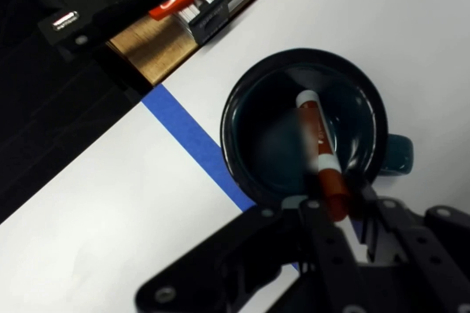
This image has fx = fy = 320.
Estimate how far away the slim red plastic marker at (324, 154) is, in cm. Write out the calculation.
Physical size: about 1.4 cm
Opposite edges: (310, 159), (334, 151)
Size in pixels = sqrt((334 - 310)^2 + (159 - 151)^2) = 25 px
Depth = focal length * physical size / size in pixels = 320 * 1.4 / 25 = 17.9 cm
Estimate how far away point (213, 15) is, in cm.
26.1
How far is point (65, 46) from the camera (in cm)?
22.0
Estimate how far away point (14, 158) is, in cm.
103.3
